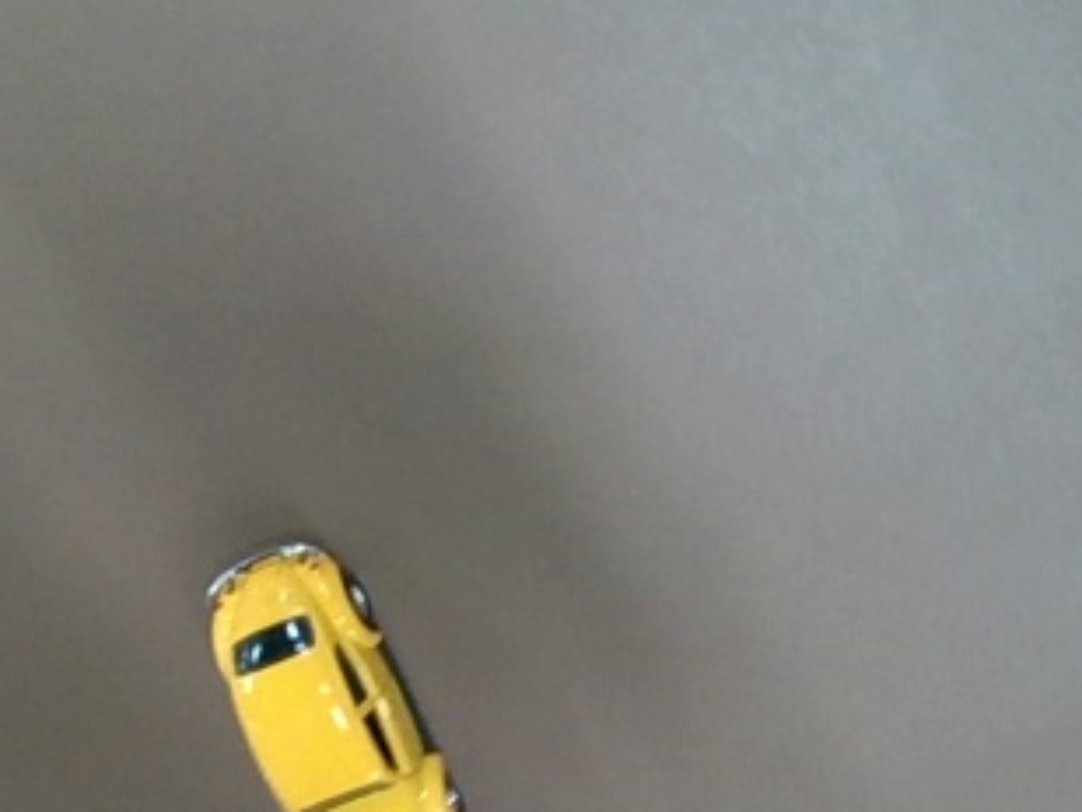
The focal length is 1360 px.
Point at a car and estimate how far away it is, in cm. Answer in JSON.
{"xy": [344, 754], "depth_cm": 38.4}
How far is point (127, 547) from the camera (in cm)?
42.1
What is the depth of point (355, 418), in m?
0.40
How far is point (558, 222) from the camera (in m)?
0.38
